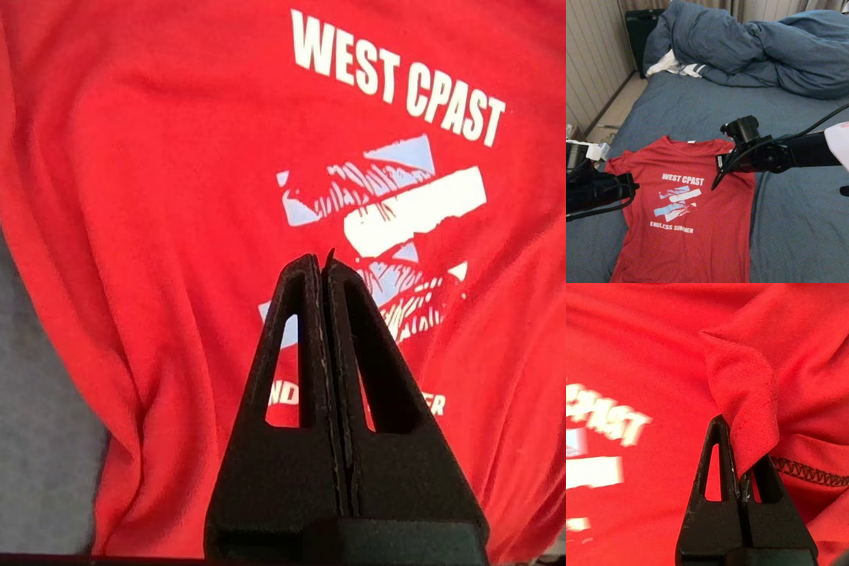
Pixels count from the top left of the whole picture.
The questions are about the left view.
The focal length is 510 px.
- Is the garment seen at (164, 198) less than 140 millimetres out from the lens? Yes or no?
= No
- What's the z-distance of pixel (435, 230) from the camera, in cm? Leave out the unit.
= 27.6
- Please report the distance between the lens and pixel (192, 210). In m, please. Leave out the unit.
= 0.209
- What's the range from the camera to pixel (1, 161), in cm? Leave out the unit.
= 16.7
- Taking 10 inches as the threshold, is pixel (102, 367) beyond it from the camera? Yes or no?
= No
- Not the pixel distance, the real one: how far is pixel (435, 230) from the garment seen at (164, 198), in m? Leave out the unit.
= 0.148
